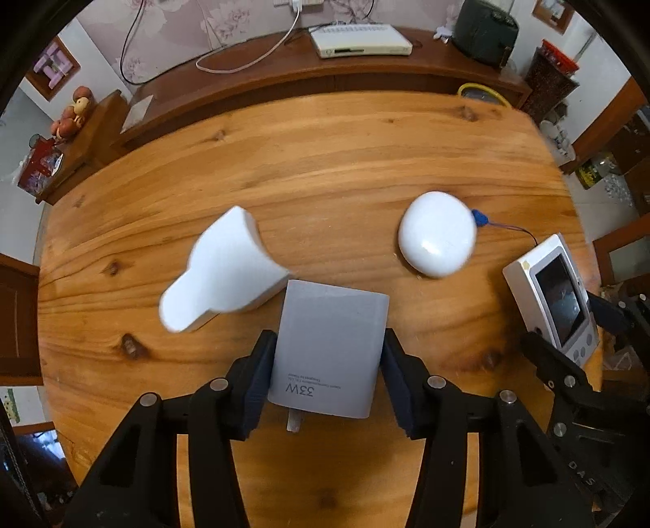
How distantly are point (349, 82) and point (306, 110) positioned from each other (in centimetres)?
66.4

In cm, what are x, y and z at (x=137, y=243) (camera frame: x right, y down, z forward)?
(-15.0, -2.3, 15.8)

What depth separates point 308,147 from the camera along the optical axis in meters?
0.17

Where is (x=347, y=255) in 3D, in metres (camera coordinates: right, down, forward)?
(0.013, -0.010, 0.148)

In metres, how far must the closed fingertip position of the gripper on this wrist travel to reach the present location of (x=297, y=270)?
0.04

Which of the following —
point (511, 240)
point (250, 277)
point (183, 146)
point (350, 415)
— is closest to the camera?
point (350, 415)

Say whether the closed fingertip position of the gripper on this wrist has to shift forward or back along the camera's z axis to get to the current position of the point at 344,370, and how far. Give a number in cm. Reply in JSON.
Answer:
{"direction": "back", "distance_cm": 3.9}

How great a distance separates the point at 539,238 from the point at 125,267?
0.34m

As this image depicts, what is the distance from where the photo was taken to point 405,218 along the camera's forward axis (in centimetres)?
13.5

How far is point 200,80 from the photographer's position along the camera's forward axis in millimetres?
595

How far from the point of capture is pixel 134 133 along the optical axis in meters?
0.59

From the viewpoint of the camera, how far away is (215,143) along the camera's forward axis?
0.568ft

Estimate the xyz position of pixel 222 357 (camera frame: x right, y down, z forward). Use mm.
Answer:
(-63, 53, 138)

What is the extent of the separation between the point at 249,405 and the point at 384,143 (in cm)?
18.2

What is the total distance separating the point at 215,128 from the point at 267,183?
0.09 metres

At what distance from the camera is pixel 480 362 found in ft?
0.43

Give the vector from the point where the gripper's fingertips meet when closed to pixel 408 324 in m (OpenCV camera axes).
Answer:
(0.048, -0.004, 0.007)

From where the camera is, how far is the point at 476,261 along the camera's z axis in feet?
0.47

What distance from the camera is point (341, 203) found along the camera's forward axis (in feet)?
0.51

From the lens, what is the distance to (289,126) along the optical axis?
6.78 inches

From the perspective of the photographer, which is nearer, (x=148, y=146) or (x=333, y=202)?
(x=333, y=202)

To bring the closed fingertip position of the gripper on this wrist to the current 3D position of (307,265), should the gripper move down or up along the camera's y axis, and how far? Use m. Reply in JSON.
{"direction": "up", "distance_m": 0.039}

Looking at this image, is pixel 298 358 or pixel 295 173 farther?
pixel 295 173

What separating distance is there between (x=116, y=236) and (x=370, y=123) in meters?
0.23

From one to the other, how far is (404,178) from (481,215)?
0.194 feet

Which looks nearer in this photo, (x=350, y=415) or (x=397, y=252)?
(x=350, y=415)

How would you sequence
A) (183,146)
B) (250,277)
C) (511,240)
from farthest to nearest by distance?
(183,146) > (511,240) > (250,277)
